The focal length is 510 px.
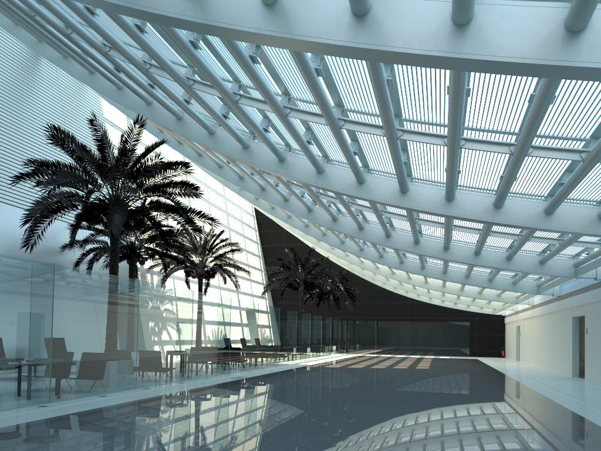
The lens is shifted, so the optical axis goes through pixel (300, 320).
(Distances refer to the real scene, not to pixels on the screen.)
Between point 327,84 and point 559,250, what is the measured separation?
8700 mm

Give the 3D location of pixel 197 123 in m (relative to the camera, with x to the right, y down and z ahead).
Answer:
(-2.45, -4.69, 12.19)

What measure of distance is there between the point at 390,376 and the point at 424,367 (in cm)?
652

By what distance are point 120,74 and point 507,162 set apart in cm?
837

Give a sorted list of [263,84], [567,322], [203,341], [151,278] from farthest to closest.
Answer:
[151,278] → [567,322] → [203,341] → [263,84]

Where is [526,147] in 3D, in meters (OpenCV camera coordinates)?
(3.11, -2.39, 7.04)

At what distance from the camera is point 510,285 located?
2160cm

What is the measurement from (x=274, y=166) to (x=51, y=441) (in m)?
7.65

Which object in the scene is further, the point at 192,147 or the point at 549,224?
the point at 192,147

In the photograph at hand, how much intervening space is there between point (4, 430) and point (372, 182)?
8235mm

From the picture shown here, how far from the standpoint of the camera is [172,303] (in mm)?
14054

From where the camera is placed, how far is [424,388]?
47.0 feet

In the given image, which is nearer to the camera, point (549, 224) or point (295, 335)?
point (549, 224)

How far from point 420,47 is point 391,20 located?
394 mm

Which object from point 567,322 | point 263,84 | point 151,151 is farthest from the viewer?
point 567,322

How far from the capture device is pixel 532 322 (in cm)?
2783

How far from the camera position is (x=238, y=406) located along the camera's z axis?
9.99 meters

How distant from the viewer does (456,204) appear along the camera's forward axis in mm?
10561

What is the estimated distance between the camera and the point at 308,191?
14013mm

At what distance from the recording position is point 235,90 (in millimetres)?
8721

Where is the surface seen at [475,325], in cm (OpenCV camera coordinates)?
(1359, 33, 3971)

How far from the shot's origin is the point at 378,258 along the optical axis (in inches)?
909

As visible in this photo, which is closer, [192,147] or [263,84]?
[263,84]
